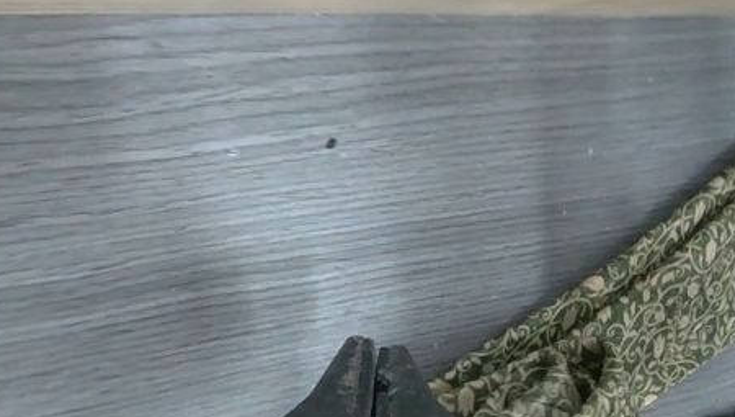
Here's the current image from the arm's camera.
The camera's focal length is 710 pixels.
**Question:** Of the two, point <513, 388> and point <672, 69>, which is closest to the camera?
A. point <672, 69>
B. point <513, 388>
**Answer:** B.

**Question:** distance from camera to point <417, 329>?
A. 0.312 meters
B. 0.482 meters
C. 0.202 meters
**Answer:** C.

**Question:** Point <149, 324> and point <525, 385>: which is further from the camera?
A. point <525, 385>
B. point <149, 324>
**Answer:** A.

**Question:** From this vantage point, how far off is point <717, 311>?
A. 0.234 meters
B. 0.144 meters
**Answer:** A.

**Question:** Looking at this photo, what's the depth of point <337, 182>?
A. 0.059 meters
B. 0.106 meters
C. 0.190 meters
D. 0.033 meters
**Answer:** C.

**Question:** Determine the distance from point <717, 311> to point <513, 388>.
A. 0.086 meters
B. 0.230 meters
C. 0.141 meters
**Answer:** A.

